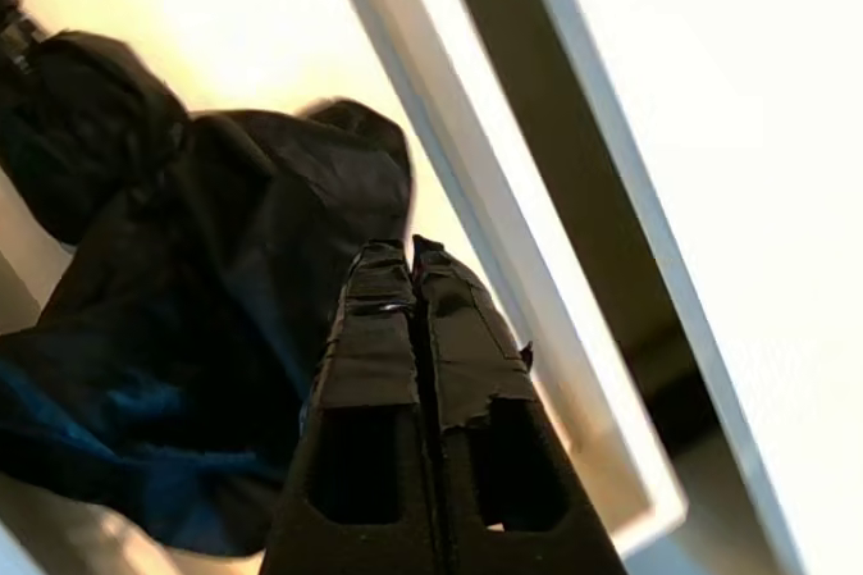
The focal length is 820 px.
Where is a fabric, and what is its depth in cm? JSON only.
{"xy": [126, 404], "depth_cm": 21.9}
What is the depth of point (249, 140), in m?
0.254
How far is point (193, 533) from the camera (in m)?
0.246
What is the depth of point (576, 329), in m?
0.316
